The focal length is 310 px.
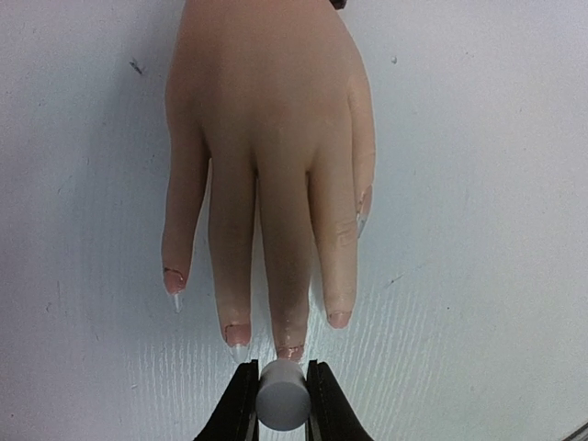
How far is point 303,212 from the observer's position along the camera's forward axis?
10.8cm

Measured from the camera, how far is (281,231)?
0.10 meters

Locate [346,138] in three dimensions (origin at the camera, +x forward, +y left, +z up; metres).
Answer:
(0.113, -0.023, 0.028)

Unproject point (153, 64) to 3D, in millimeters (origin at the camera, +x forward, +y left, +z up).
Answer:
(126, 62, 70)

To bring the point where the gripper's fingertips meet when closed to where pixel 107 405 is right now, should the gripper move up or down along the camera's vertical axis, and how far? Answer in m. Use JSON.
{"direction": "down", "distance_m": 0.047}

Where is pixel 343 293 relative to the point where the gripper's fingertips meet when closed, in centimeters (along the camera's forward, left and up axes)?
(2.8, -2.3, 2.0)

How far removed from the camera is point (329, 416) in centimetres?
6.1

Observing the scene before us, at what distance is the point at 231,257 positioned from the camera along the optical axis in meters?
0.11

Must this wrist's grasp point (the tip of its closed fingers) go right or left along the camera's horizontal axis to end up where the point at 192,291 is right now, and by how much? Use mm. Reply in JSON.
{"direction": "left", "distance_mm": 42}

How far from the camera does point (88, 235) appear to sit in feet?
0.40

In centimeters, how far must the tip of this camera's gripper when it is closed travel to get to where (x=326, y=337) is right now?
5.4

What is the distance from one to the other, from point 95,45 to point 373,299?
0.19m

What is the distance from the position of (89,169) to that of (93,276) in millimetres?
48

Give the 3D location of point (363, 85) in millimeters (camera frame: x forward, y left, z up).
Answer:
(123, -33, 55)

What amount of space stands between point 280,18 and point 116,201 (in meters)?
0.10

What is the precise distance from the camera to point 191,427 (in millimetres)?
131

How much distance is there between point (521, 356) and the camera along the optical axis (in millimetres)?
175

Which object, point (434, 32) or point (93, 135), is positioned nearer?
point (93, 135)

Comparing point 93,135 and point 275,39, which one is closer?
point 275,39

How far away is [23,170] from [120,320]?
8.8 cm

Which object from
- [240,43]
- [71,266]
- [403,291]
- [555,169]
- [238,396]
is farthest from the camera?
[555,169]

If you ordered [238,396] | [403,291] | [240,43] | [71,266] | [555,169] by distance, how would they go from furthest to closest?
1. [555,169]
2. [403,291]
3. [71,266]
4. [240,43]
5. [238,396]

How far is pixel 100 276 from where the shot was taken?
4.84 inches

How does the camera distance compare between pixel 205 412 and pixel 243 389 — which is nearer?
pixel 243 389

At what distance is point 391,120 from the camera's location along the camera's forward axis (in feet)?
0.49

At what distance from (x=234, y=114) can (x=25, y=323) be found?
0.15 meters

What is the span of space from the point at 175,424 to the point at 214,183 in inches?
4.97
